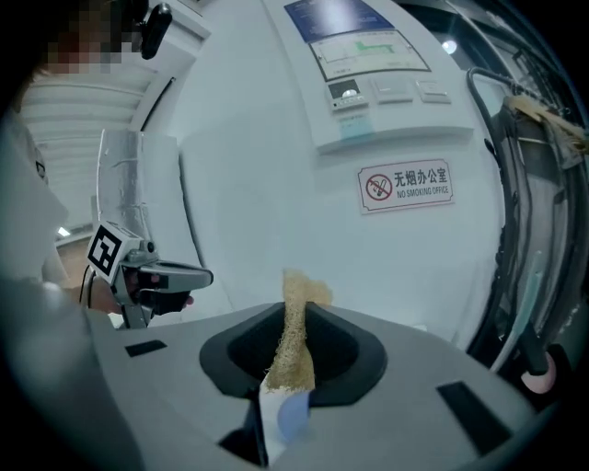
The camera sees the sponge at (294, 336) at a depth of 99 mm.
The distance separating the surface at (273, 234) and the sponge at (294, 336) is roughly 342 mm.
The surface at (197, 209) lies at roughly 519 mm from the camera.
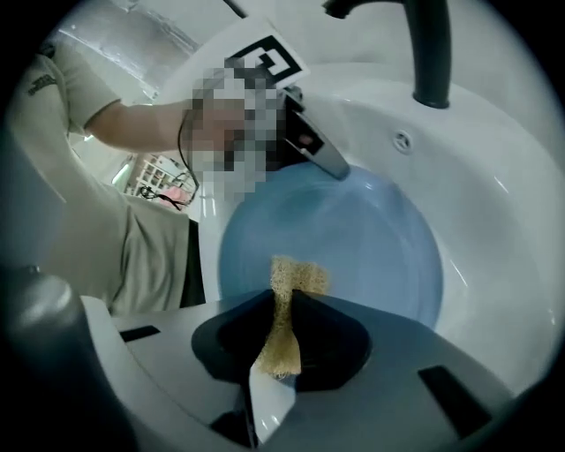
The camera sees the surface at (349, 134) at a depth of 184 mm.
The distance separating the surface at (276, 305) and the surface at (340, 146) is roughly 277 mm.
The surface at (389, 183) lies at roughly 162 mm from the camera.
